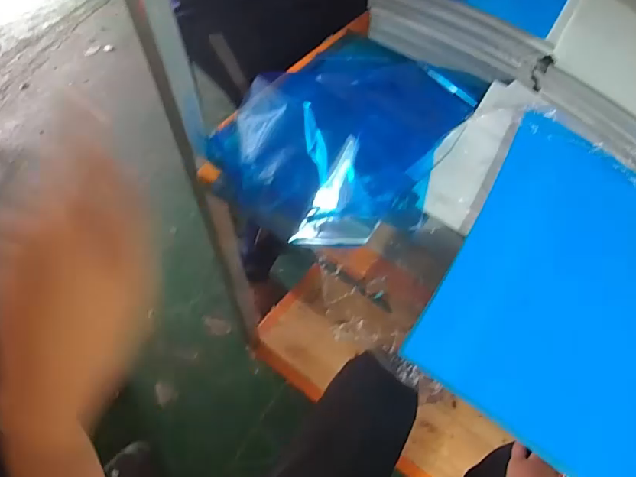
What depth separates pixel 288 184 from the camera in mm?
531

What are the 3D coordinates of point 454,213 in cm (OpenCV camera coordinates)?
(13.1, -2.6, 43.3)

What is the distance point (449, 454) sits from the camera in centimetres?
90.0

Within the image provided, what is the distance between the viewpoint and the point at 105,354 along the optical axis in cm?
18.6

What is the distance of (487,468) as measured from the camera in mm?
597

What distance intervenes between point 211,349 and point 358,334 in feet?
2.706

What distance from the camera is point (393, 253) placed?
18.67 inches

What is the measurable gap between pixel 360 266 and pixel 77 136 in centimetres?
165.9

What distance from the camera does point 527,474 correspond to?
51.5cm

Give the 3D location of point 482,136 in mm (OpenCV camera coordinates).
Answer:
(183, -113, 483)

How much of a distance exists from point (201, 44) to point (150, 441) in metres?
0.887

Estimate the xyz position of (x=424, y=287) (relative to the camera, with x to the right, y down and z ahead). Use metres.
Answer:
(0.103, 0.044, 0.440)

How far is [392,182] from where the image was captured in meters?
0.467

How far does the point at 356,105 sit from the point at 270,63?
317mm

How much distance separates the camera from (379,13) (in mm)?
624

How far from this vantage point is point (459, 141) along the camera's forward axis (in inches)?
18.84
